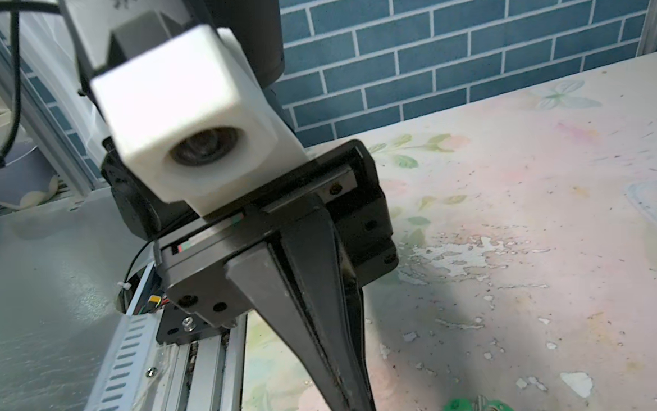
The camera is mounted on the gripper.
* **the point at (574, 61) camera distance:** 69 centimeters
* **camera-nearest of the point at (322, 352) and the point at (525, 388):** the point at (322, 352)
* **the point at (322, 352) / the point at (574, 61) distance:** 78 centimeters
